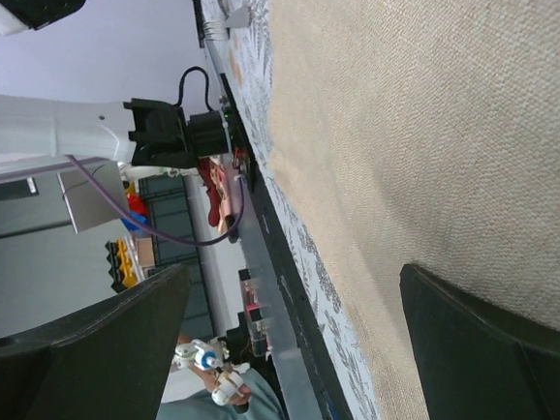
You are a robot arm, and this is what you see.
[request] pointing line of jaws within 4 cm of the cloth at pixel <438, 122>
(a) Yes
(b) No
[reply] (b)
